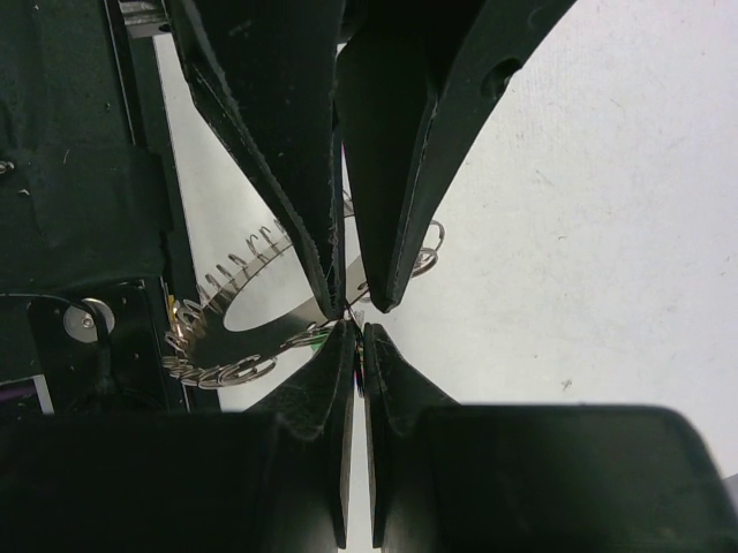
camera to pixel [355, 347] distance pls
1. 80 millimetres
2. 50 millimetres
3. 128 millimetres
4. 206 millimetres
3
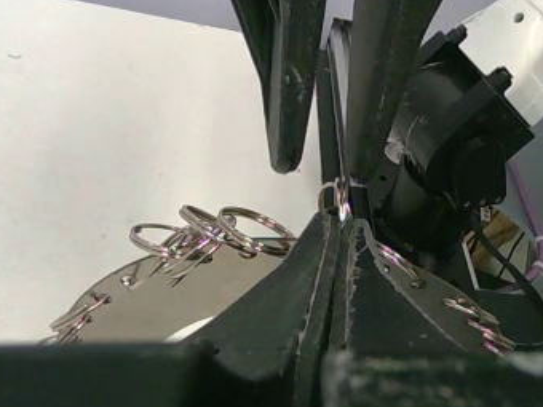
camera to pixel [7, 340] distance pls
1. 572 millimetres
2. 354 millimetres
2
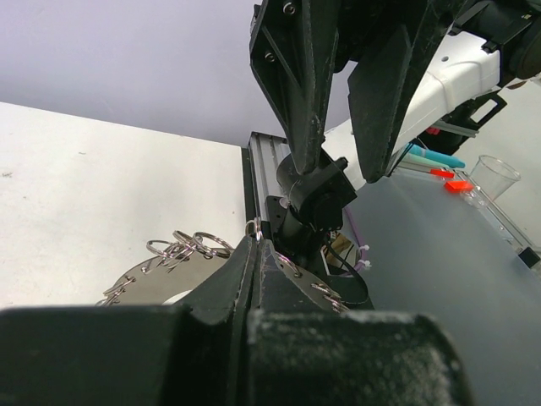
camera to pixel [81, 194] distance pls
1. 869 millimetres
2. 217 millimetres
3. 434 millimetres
3
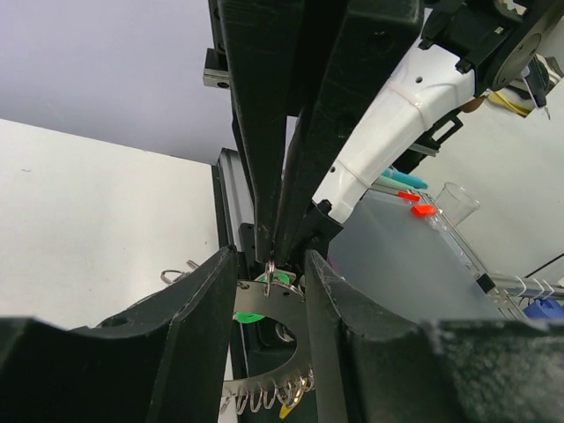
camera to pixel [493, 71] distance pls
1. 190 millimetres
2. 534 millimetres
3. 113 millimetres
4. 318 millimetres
4
